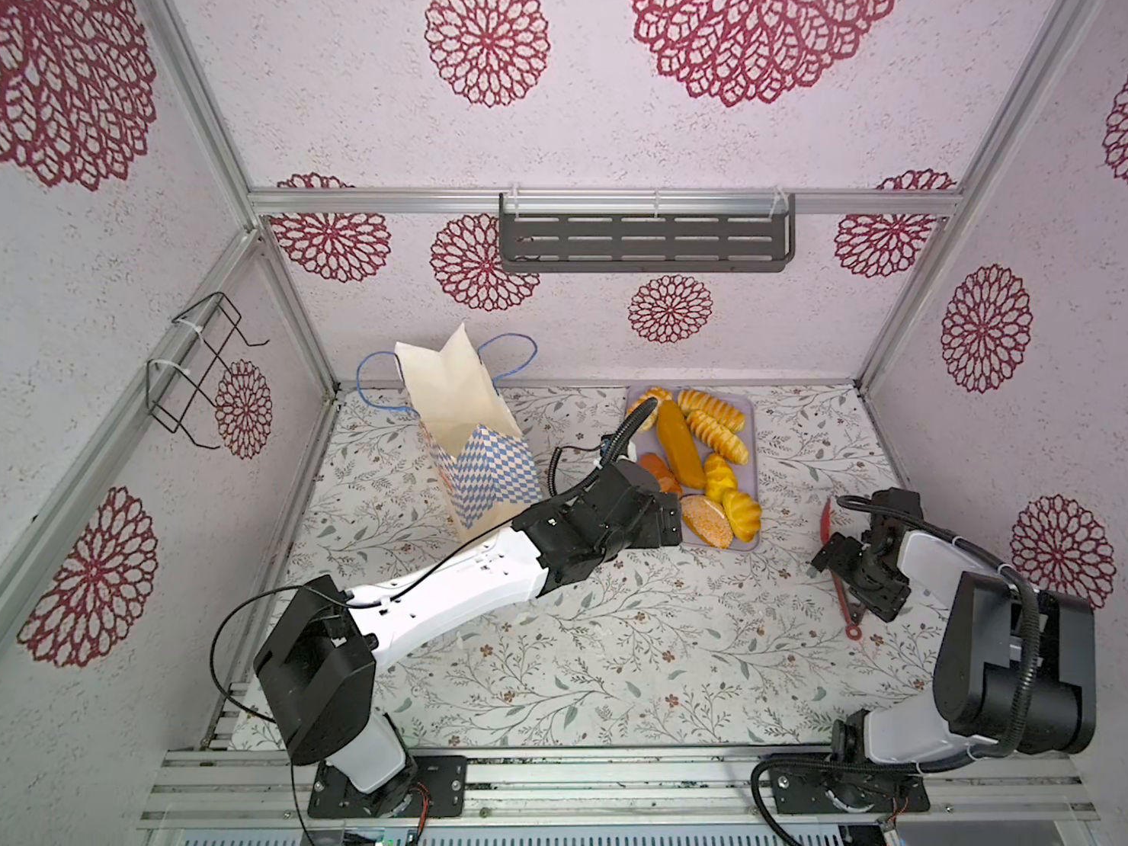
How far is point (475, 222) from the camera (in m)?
0.998
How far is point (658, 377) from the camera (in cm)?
127.7
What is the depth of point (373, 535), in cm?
100.6
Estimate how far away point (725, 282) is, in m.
1.105
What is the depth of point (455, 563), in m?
0.516
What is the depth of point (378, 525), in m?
1.018
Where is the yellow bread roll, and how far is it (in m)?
(744, 516), 0.966 m
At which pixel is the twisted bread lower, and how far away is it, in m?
(727, 443), 1.064 m
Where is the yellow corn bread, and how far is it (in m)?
(719, 479), 1.035 m
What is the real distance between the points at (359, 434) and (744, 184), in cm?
86.1
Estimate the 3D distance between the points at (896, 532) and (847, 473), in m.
0.417
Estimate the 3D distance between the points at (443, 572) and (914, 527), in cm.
54.6
